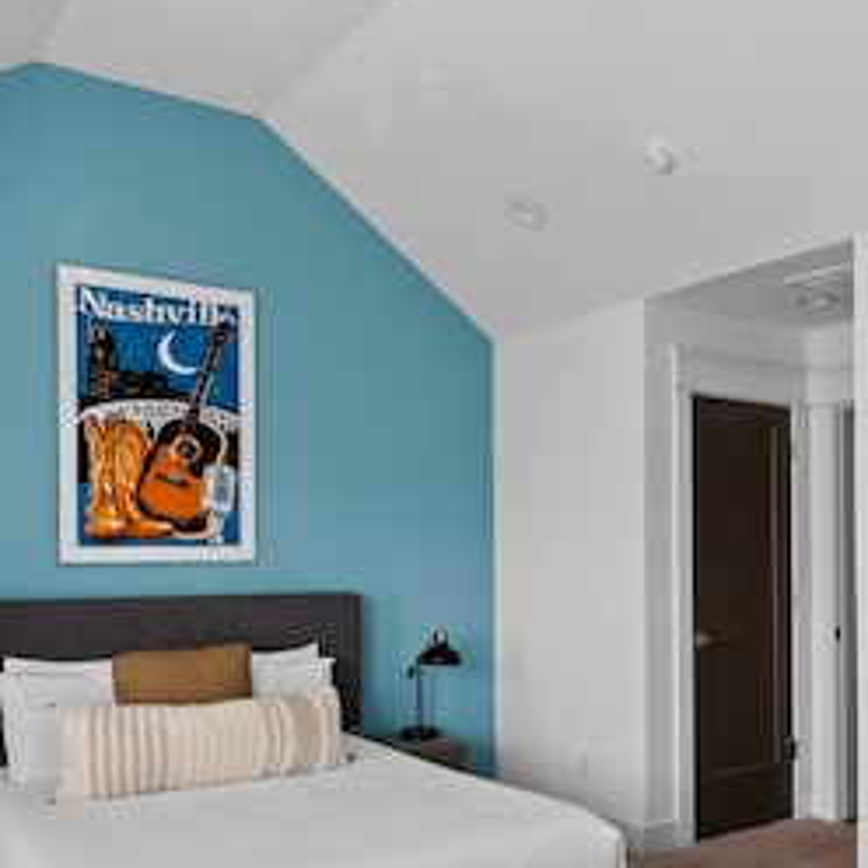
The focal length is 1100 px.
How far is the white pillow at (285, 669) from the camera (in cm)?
457.8
